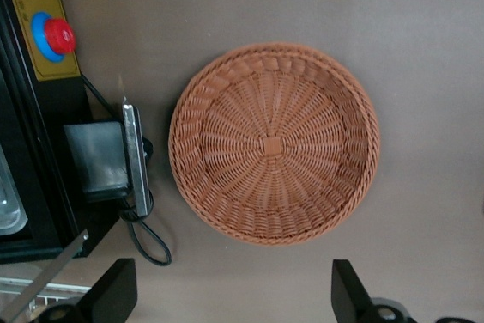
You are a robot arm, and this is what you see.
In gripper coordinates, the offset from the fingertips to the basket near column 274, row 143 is 1.3 inches to the right, 0.6 inches up and 13.8 inches forward.
